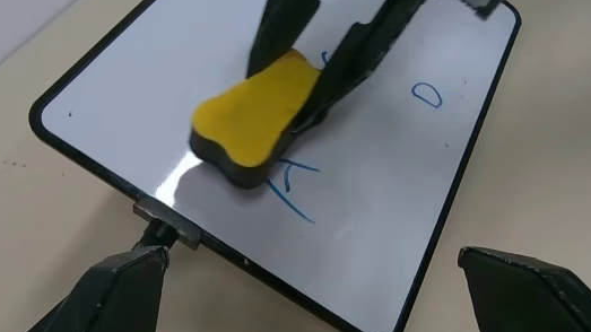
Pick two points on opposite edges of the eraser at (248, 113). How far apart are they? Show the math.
True size ≈ 5.8 cm
Opposite edges: (217, 165), (286, 53)
Size in the image = sqrt((286 - 217)^2 + (165 - 53)^2) = 132 px
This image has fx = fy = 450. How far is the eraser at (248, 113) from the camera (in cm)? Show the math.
Distance = focal length * true size / size in the image = 450 * 5.8 / 132 = 19.8 cm
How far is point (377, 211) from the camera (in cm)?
21.0
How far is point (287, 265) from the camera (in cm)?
18.7
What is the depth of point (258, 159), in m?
0.177
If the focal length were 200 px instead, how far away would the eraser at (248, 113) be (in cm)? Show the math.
Distance = focal length * true size / size in the image = 200 * 5.8 / 132 = 8.8 cm
